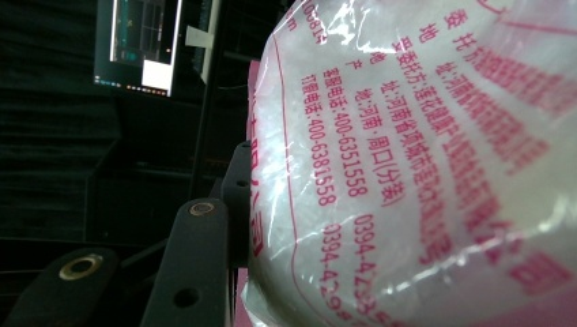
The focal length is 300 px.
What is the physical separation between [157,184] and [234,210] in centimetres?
173.3

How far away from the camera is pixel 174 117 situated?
200.8 cm

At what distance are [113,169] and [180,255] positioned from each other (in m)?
1.901

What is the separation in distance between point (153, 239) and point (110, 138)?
86.4cm

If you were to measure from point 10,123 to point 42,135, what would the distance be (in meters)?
0.189

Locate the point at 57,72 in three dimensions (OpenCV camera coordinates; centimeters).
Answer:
(-151.4, -59.7, 192.2)

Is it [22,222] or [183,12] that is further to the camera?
[22,222]

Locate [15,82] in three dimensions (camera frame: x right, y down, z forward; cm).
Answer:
(-175.5, -52.4, 188.8)

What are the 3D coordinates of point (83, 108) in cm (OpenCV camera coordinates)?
(-140.2, -38.0, 200.6)

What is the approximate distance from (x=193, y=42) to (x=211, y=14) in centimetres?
15.5

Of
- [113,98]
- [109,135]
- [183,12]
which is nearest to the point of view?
[183,12]

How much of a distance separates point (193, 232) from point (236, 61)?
6.514ft

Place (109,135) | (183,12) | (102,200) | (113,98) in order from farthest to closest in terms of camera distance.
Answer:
1. (109,135)
2. (113,98)
3. (183,12)
4. (102,200)

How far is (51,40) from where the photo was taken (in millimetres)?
1866

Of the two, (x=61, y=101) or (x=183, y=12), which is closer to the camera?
(x=183, y=12)

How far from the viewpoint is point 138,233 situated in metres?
1.692

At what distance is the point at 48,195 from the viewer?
6.946ft

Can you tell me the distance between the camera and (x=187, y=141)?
2.069m

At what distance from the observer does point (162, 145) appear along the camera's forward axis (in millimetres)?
2050

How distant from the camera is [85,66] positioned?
6.366 ft

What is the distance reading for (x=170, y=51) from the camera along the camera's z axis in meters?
1.763

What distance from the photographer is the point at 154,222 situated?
170.5cm

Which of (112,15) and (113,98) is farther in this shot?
(113,98)
